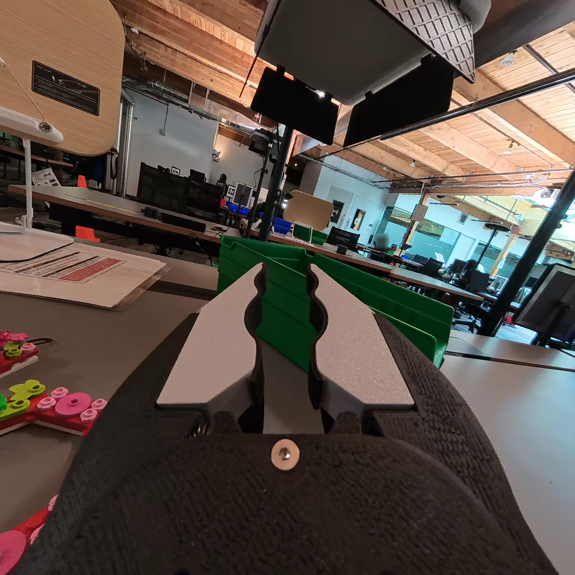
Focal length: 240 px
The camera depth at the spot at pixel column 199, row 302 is 353 mm.
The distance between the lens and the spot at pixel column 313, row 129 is 483 mm.
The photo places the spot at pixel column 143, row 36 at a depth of 4676 mm.
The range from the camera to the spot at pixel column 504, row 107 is 3484 mm.
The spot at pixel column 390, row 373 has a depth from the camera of 71 mm.
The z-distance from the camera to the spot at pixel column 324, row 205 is 1758 mm.
